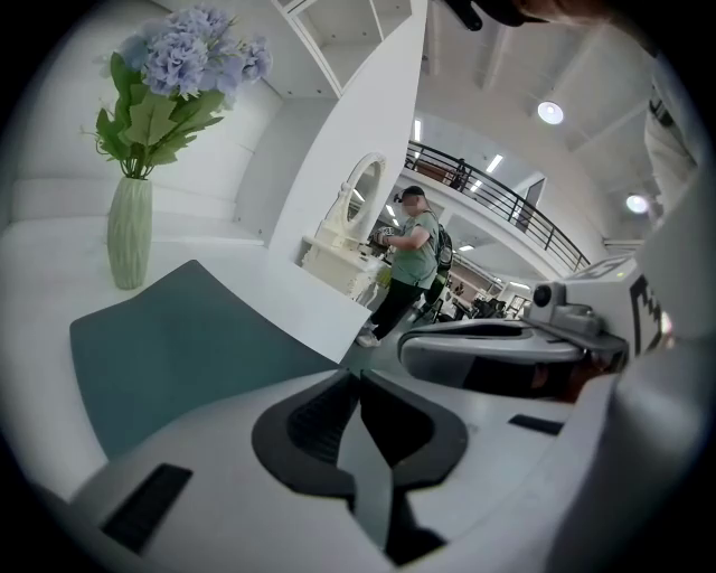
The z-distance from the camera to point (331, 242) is 110.4 centimetres.
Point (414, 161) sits 360.4 centimetres from the camera.
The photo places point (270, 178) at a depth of 44.0 centimetres.
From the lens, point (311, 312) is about 29.2 centimetres away.
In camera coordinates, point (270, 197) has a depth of 45.0 centimetres.
